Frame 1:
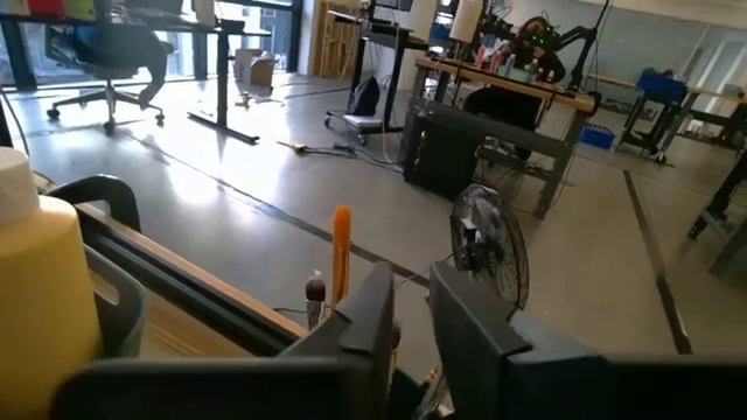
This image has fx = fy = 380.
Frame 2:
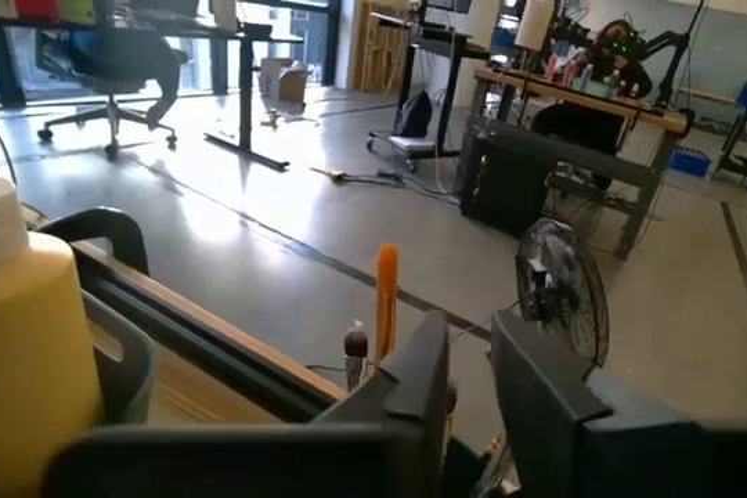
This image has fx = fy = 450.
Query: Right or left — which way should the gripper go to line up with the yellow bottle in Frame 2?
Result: Left
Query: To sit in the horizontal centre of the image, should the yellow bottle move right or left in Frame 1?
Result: Right
